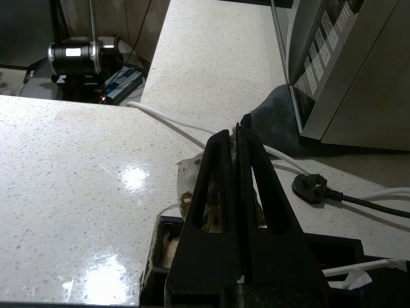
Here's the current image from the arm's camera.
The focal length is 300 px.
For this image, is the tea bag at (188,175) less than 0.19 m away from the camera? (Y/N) Y
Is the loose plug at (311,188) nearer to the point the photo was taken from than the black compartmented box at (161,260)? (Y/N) N
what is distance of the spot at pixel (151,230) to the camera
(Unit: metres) 0.311
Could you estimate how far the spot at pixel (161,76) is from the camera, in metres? 0.488
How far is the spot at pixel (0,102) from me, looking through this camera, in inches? 16.8
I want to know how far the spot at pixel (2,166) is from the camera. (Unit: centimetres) 35.9
